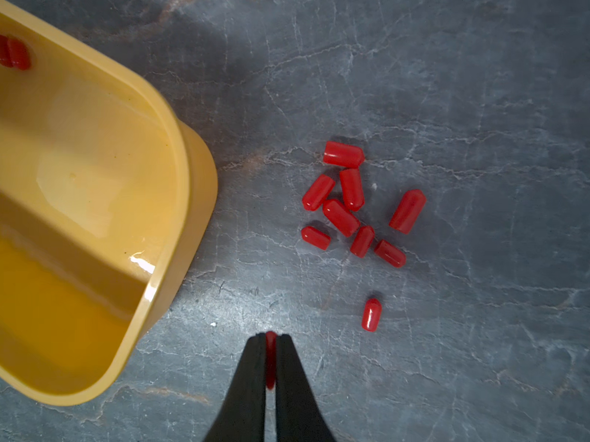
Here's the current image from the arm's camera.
Compute the depth of the surface at (x=377, y=222) in camera coordinates. Answer in inches. Tell me briefly.
Answer: Roughly 6.3 inches.
How far away does the surface at (x=513, y=427) sit from the point where this was shot (inches)? Tell me briefly.
Answer: 6.6 inches, roughly.
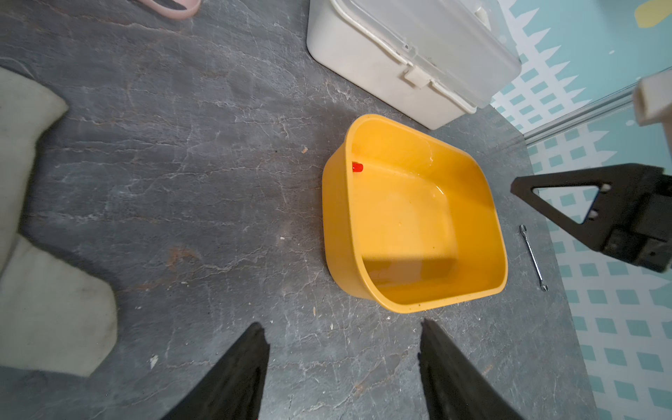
Compute the depth of the surface at (x=427, y=153) in camera coordinates. Answer in inches. Tell me briefly.
Answer: Roughly 11.3 inches.
How far away does the surface at (x=413, y=54) sit from the point where this was shot (inches)? Tell me briefly.
Answer: 10.4 inches, roughly.
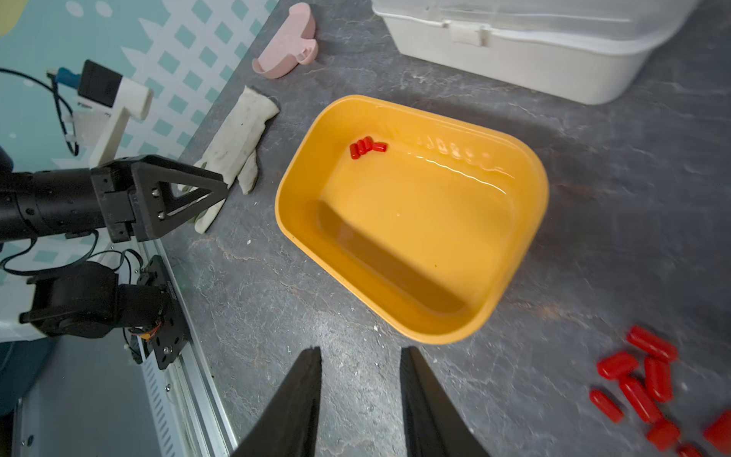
Compute the depth of the surface at (x=80, y=394) in camera coordinates. Answer in inches. Tell me briefly.
Answer: Roughly 19.7 inches.
How far away does the surface at (x=251, y=20) sit from the point where this was shot (inches)? Tell me briefly.
Answer: 21.8 inches, roughly.
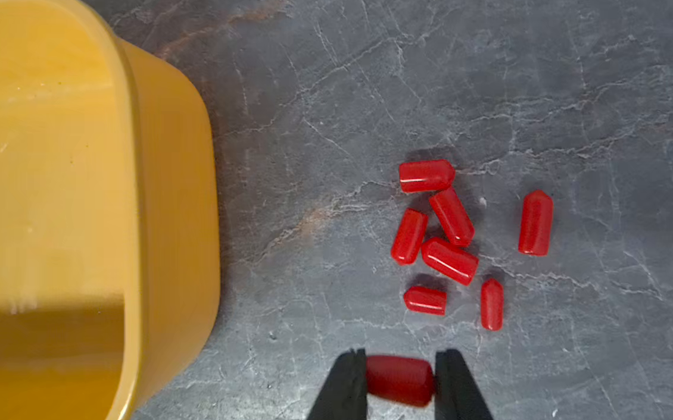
Compute the depth of the surface at (x=55, y=325) in camera coordinates. Answer in inches. Tell me briefly.
Answer: Roughly 9.4 inches.
How far away does the surface at (x=373, y=82) sit from the point where this was shot (inches)? Tell me briefly.
Answer: 7.1 inches, roughly.
